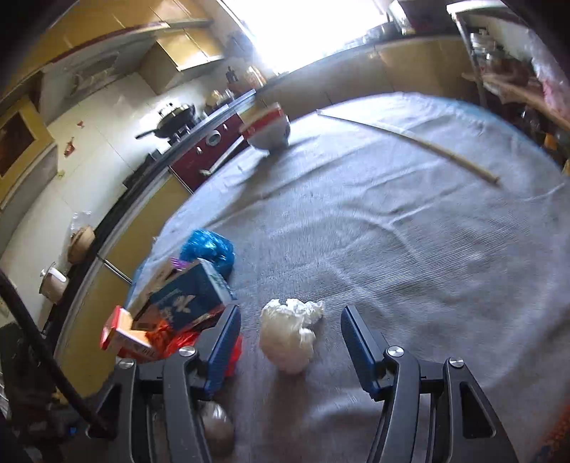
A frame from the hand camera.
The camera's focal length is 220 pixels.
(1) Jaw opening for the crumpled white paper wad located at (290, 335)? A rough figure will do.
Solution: 4 cm
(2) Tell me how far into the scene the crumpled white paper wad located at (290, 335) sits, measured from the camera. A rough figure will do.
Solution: 13 cm
